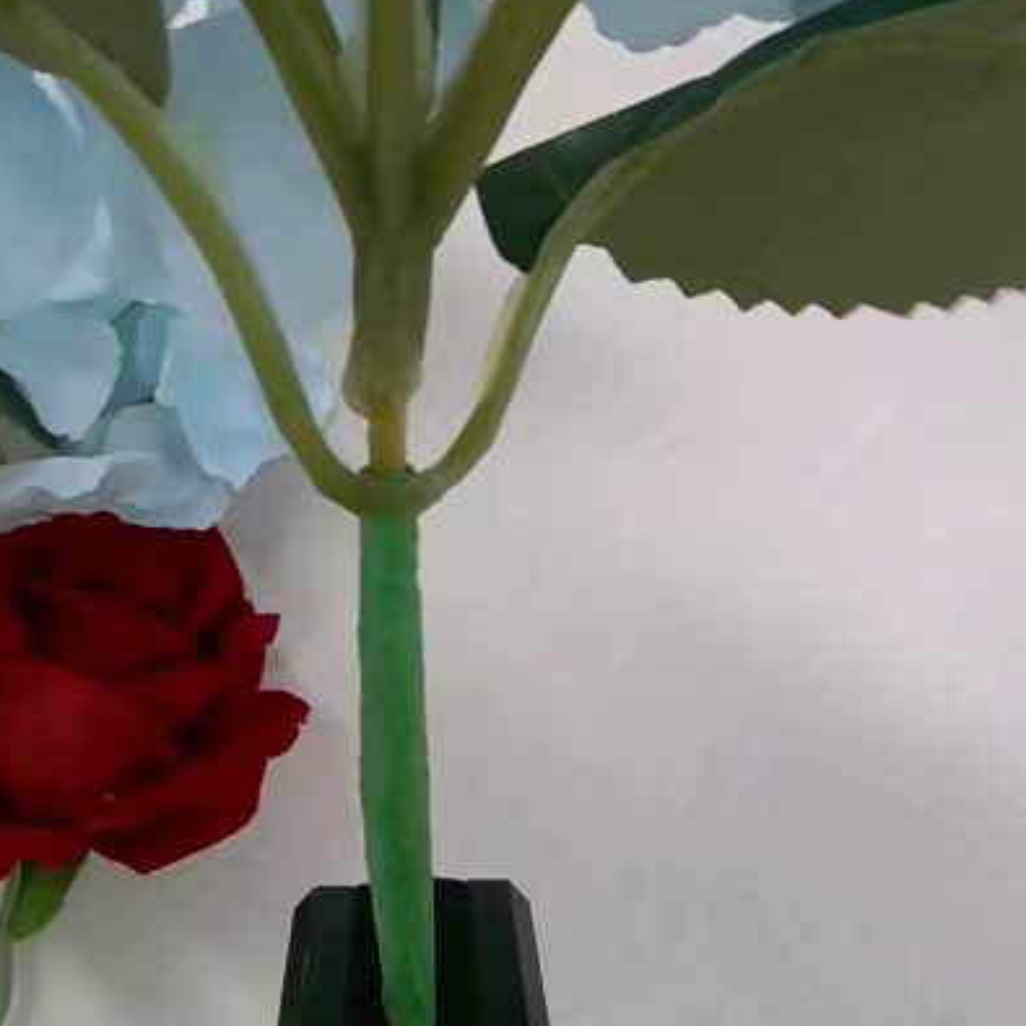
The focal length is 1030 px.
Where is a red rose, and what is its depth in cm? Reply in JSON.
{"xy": [131, 694], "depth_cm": 19.1}
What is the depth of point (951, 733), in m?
0.215
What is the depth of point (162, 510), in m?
0.242
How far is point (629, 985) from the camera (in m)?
0.218
